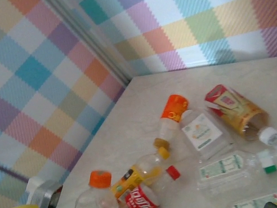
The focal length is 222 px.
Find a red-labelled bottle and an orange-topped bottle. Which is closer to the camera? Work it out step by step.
Red-labelled bottle: pixel (142, 202), depth ≈ 45.6 cm
Orange-topped bottle: pixel (172, 111), depth ≈ 56.9 cm
Comparison: 45.6 < 56.9
Answer: red-labelled bottle
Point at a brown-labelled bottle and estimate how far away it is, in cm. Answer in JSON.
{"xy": [236, 108], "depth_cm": 43.6}
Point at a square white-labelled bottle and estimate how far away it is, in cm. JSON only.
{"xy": [201, 131], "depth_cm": 47.5}
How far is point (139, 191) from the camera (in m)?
0.464
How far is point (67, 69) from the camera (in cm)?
83.3
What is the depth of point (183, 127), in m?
0.523
